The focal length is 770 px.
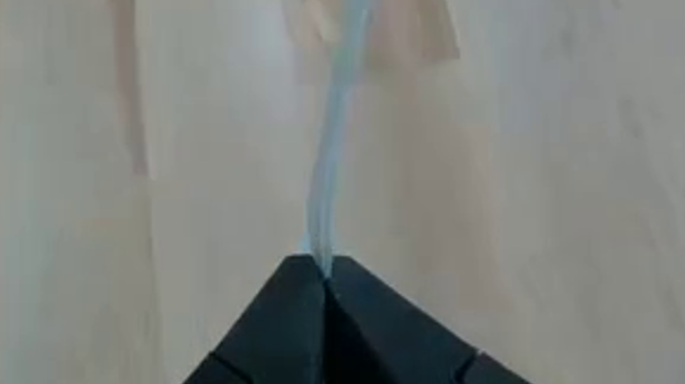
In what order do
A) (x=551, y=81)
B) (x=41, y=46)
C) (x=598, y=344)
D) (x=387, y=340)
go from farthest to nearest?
(x=41, y=46) → (x=551, y=81) → (x=598, y=344) → (x=387, y=340)

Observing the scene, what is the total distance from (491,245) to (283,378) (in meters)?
0.119

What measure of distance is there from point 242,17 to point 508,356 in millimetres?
115

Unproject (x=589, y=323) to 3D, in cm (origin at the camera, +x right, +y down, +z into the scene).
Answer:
(5.3, 2.8, 17.5)

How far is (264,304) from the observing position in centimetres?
8.9

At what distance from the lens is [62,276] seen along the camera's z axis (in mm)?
195

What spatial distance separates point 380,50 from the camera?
20.8cm

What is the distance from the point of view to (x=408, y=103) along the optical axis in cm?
20.1

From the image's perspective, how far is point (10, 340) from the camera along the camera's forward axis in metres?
0.190

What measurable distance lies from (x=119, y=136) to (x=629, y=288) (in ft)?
0.434

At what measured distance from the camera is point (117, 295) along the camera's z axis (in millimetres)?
191

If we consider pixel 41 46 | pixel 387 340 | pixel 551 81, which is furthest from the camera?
pixel 41 46

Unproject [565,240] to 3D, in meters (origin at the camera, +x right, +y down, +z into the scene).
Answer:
(0.050, 0.011, 0.182)

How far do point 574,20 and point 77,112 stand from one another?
0.136 m

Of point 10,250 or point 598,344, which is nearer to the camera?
point 598,344

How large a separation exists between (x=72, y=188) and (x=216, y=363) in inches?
5.71

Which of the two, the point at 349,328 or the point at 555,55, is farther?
the point at 555,55

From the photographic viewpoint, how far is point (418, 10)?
21.1 centimetres

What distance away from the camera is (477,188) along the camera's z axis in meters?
0.190

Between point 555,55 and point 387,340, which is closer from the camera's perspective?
point 387,340

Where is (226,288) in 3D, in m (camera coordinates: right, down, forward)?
(-0.029, 0.023, 0.188)

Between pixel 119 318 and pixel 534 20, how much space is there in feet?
0.426

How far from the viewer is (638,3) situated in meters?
0.203
